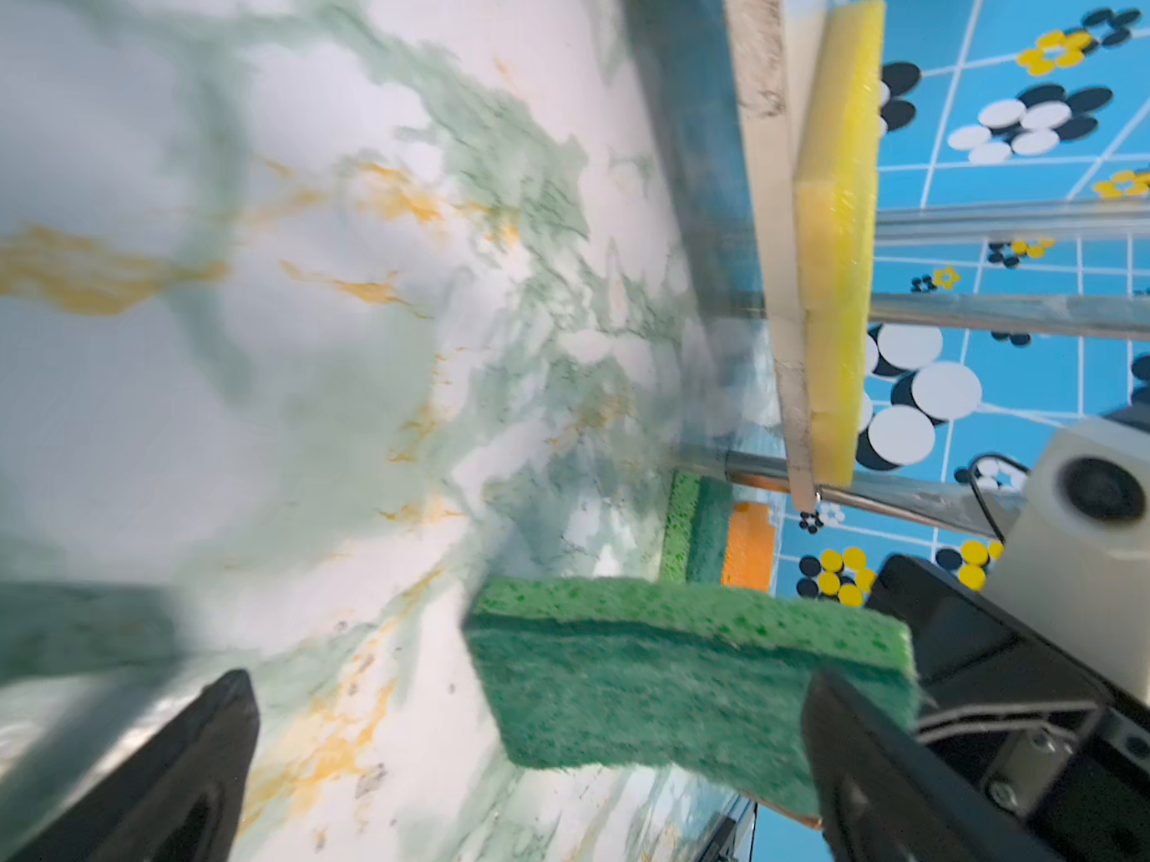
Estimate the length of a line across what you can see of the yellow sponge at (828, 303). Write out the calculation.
Actual span ≈ 25.6 cm
Edge pixels: (817, 481), (847, 5)
Apparent span = √((847 − 817)² + (481 − 5)²) = 477 px
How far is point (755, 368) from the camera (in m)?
0.518
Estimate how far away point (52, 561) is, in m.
0.082
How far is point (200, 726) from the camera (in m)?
0.081
